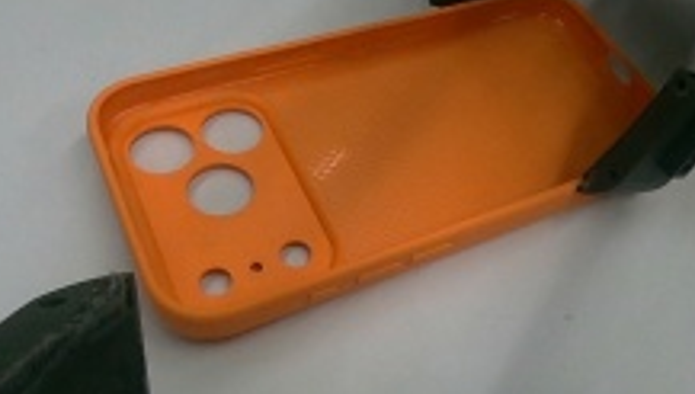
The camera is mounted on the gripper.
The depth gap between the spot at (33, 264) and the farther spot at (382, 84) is 38 millimetres.
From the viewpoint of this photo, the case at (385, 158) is 189 millimetres away.
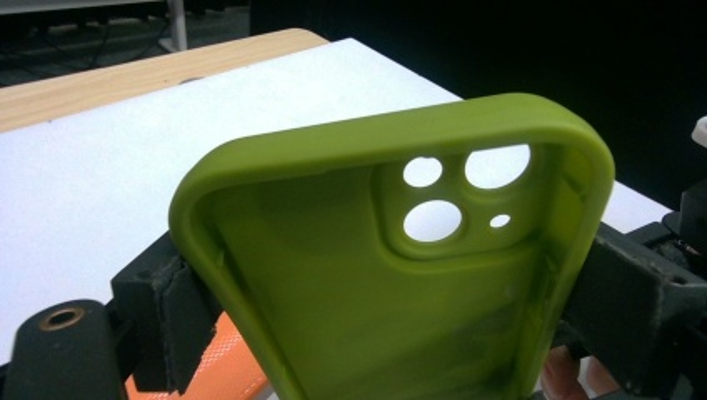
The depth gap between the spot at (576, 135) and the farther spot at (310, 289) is 24 millimetres.
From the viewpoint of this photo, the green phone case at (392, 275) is 83 millimetres away.
